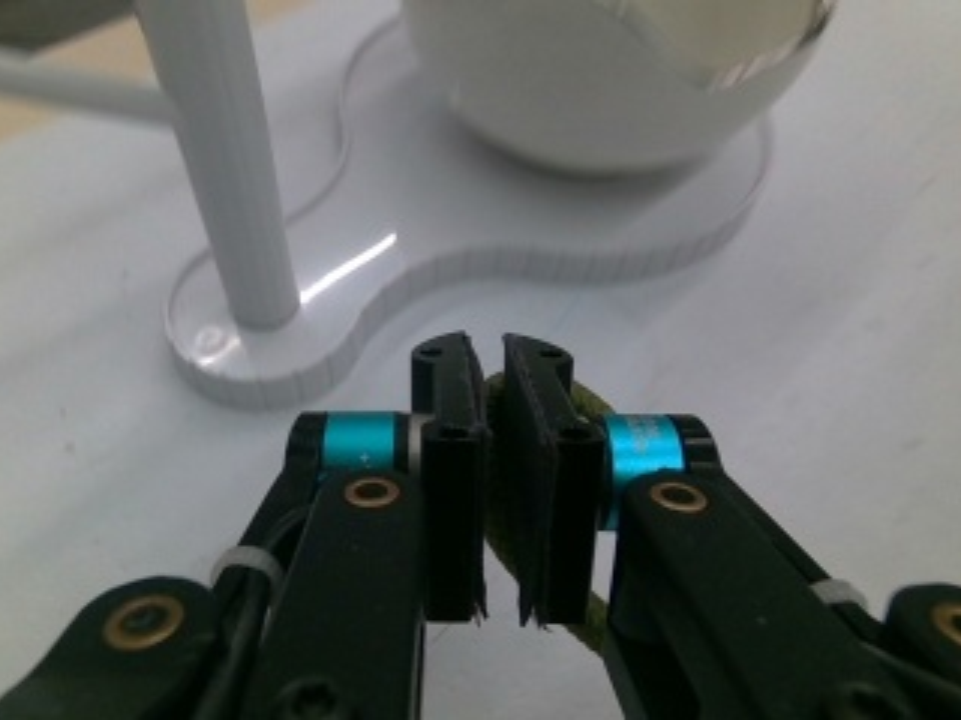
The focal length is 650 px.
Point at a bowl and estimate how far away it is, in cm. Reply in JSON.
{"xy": [626, 76], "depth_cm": 16.9}
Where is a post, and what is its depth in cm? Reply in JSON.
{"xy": [223, 166], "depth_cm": 14.2}
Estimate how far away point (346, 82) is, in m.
0.258
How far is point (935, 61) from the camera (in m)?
0.312
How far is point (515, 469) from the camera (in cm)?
9.1
